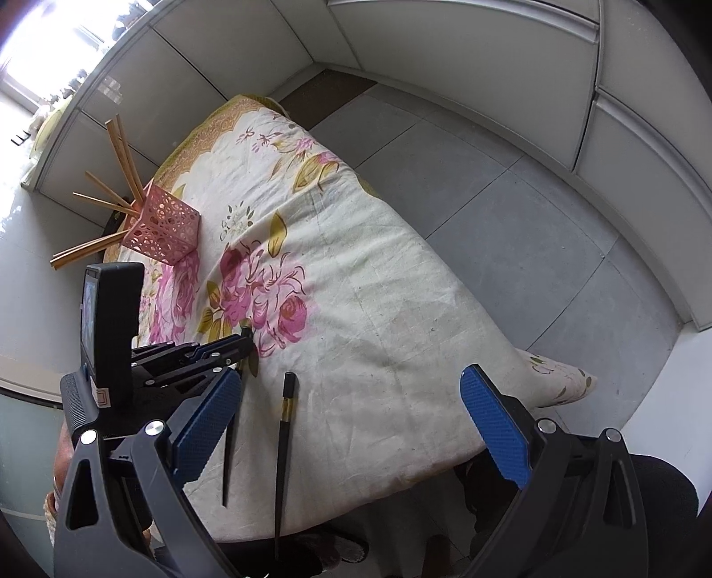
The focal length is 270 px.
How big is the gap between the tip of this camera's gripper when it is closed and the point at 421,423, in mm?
76

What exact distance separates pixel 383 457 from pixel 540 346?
1.291 ft

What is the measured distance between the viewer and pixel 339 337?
208 mm

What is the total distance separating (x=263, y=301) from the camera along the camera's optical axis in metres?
0.253

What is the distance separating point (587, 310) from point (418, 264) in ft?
1.418

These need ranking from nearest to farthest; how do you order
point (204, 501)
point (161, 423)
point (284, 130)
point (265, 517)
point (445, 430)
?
point (161, 423) < point (445, 430) < point (265, 517) < point (204, 501) < point (284, 130)

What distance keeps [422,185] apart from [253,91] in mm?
881

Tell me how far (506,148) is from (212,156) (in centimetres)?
65.5

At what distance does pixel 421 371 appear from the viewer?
0.575ft

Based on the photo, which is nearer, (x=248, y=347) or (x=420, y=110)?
(x=248, y=347)

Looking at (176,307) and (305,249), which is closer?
(305,249)

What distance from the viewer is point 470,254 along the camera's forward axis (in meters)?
0.500

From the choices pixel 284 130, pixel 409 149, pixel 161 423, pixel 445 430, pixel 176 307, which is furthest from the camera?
pixel 409 149

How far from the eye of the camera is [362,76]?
78.0 cm

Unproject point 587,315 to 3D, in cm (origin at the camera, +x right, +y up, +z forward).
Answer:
(43.9, -4.1, 37.0)

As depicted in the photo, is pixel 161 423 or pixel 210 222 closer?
pixel 161 423

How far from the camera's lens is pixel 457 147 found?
1.900ft

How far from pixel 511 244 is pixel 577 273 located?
0.153m

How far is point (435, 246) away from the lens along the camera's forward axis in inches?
21.05

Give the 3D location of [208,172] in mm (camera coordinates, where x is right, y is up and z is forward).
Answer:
(-248, 211, 397)

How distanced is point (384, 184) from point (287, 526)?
0.672 meters

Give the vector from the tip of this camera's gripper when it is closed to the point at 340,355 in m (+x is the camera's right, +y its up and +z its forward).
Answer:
(-0.010, -0.010, 0.074)

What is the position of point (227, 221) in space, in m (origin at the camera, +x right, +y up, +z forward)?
(-0.161, 0.095, 0.322)

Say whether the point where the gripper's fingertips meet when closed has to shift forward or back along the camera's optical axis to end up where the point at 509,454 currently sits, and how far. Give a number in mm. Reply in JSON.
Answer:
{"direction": "back", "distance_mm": 65}

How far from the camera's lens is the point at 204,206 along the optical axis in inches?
14.34

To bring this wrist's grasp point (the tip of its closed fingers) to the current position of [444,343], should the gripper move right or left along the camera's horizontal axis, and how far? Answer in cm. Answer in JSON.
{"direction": "right", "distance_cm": 6.1}

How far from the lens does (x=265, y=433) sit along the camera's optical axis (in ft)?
0.686
